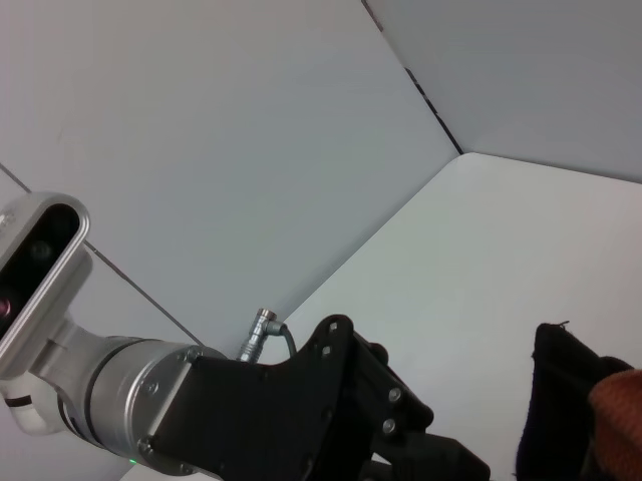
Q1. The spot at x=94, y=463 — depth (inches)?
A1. Approximately 28.5 in

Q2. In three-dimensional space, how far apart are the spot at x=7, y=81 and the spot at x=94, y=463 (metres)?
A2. Approximately 0.439 m

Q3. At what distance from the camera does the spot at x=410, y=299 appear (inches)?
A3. Approximately 24.3 in

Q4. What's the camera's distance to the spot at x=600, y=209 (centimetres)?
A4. Approximately 54.1 cm

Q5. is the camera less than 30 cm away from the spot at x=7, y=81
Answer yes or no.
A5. No

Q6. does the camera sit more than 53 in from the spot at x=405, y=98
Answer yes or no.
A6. No

